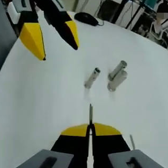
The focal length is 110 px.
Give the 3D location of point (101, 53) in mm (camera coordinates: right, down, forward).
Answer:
(59, -102, 358)

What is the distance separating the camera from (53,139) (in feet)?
0.61

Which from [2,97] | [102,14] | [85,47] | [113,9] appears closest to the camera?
[2,97]

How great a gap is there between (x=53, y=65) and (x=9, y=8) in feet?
0.60

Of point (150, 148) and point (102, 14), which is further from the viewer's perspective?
point (102, 14)

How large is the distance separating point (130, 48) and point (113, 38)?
0.09m

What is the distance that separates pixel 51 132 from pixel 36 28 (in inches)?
6.95

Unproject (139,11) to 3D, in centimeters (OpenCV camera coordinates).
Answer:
(102.1, -131.7, 157.2)

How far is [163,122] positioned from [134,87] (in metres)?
0.16

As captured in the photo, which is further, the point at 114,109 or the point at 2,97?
the point at 114,109

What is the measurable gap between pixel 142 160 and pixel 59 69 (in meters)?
0.26

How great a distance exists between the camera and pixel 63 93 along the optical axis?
243 mm

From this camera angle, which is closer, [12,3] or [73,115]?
[12,3]

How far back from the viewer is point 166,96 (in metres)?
0.36

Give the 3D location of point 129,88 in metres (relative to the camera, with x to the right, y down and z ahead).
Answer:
(0.135, 0.015, 0.313)

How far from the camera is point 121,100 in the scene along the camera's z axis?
0.921ft

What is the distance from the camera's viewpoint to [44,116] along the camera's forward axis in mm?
204

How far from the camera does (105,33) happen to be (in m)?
0.44

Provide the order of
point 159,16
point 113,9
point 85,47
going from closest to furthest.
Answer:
point 85,47 → point 159,16 → point 113,9

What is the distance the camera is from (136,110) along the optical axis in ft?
0.91

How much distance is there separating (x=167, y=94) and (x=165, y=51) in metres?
0.44

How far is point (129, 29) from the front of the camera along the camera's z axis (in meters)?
1.97

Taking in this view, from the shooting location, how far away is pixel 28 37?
108 millimetres
